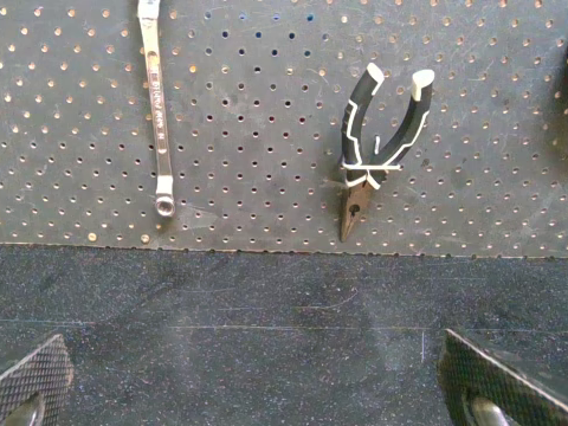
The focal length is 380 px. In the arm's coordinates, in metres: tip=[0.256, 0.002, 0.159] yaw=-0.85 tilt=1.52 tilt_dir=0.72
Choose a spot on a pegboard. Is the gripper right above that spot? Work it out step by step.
Pegboard: at (13, 154)
Spot straight below the gripper: below the picture
Error right in the picture: about -0.218 m
Error up in the picture: about 0.240 m
Picture right, in the arm's axes = (cos(yaw), sin(yaw)) = (cos(-0.85), sin(-0.85)) = (0.660, -0.751)
Picture up, in the arm's axes = (-sin(yaw), cos(yaw)) = (0.751, 0.660)
Move = error right * picture right + error up * picture up = -0.218 * (0.660, -0.751) + 0.240 * (0.751, 0.660) = (0.036, 0.322) m
Target = tip + move = (0.256, 0.002) + (0.036, 0.322) = (0.292, 0.324) m
Length of the move = sqrt(0.036^2 + 0.322^2) = 0.324 m
Lined up (within 0.02 m)? 0.324 >= 0.02, so no
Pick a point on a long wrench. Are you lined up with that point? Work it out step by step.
Long wrench: at (166, 194)
Spot straight below the gripper: below the picture
Error right in the picture: about -0.080 m
Error up in the picture: about 0.229 m
Picture right, in the arm's axes = (cos(yaw), sin(yaw)) = (cos(-0.85), sin(-0.85)) = (0.660, -0.751)
Picture up, in the arm's axes = (-sin(yaw), cos(yaw)) = (0.751, 0.660)
Move = error right * picture right + error up * picture up = -0.080 * (0.660, -0.751) + 0.229 * (0.751, 0.660) = (0.119, 0.211) m
Target = tip + move = (0.256, 0.002) + (0.119, 0.211) = (0.375, 0.213) m
Length of the move = sqrt(0.119^2 + 0.211^2) = 0.242 m
Lined up (within 0.02 m)? 0.242 >= 0.02, so no
